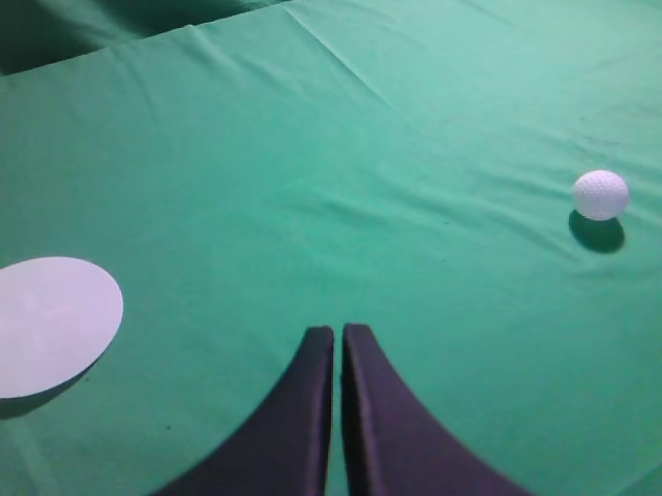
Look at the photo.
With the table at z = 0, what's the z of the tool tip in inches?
7.8 inches
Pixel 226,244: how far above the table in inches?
0.0 inches
